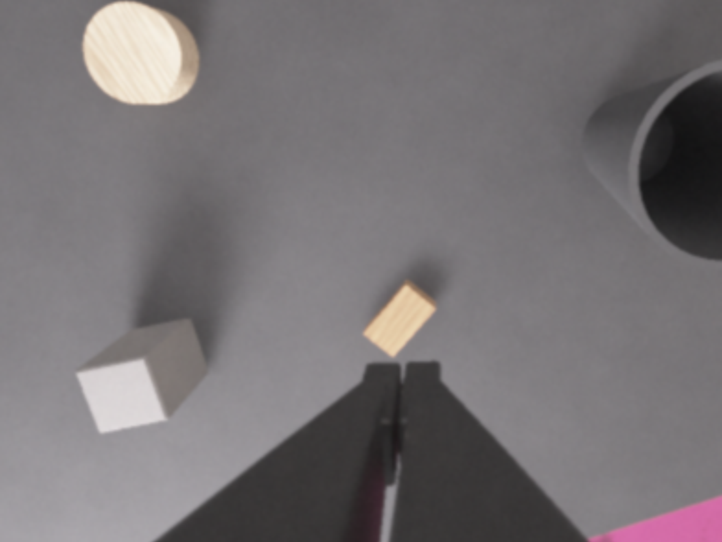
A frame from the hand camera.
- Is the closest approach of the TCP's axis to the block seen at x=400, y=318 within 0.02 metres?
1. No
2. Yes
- 1
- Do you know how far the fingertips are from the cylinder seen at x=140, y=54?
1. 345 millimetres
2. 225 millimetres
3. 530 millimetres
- 2
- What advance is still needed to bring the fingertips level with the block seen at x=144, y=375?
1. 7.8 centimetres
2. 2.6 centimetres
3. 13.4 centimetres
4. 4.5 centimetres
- 3
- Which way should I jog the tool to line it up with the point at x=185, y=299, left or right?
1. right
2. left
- 2
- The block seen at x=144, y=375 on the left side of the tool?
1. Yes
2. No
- 1
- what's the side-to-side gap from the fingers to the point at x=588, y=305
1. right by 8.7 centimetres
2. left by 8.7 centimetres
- 1
